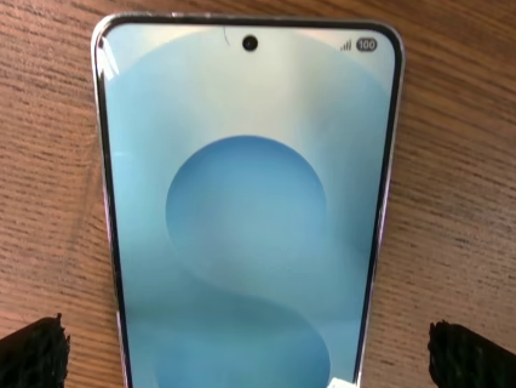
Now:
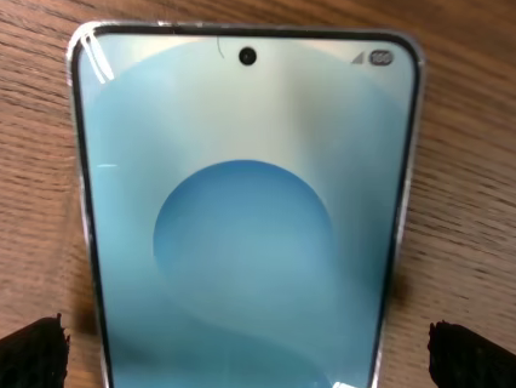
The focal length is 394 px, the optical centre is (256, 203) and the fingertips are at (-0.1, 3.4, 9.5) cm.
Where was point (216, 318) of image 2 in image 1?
[222, 280]
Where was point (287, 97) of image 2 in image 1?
[286, 80]
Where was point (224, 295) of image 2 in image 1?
[229, 258]
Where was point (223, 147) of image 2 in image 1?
[229, 124]
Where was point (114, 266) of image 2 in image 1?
[131, 232]
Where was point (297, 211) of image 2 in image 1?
[293, 182]
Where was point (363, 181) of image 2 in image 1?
[354, 157]
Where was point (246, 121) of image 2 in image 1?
[249, 101]
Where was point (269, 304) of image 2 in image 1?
[269, 267]
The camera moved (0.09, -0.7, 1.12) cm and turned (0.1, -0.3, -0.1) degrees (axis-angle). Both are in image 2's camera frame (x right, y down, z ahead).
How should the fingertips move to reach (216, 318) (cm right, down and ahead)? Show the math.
Same point in image 1: (222, 280)
Lens distortion: small
Without the rotation = (222, 280) rotated by (-0.1, 0.3, 0.1) degrees = (224, 281)
Parallax in y = 281 - 318 = -37 px
Pixels from centre = 281 - 203 = 78 px
Depth = (focal length * move down - pixels from centre * move ahead) / parallax = (394 * (-0.7) - 78 * 1.12) / (-37) = (-275.8 - 87.36) / (-37) = -363.16 / (-37) = 9.8 cm
Right of the camera = (x - centre x) * depth / focal length = (216 - 256) * 9.8 / 394 = -1.0 cm
Down from the camera = (y - centre y) * depth / focal length = (318 - 203) * 9.8 / 394 = 2.9 cm
From the fingertips = (right, down, depth) - fingertips = (-1.0, 2.9, 9.8) - (-0.1, 3.4, 9.5) = (-0.9, -0.5, 0.3) cm
Would closing now pinch that exact spot? yes
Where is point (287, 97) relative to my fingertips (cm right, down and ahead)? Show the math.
Same point in image 1: (286, 80)
Lens distortion: small
Without the rotation = (286, 80) rotated by (-0.1, 0.3, 0.1) degrees = (288, 81)
Parallax in y = 81 - 97 = -16 px
Pixels from centre = 81 - 203 = -122 px
Depth = (focal length * move down - pixels from centre * move ahead) / parallax = (394 * (-0.7) - (-122) * 1.12) / (-16) = (-275.8 - (-136.64)) / (-16) = -139.16 / (-16) = 8.7 cm
Right of the camera = (x - centre x) * depth / focal length = (287 - 256) * 8.7 / 394 = 0.7 cm
Down from the camera = (y - centre y) * depth / focal length = (97 - 203) * 8.7 / 394 = -2.3 cm
From the fingertips = (right, down, depth) - fingertips = (0.7, -2.3, 8.7) - (-0.1, 3.4, 9.5) = (0.8, -5.7, -0.8) cm
Would closing now pinch that exact spot? no
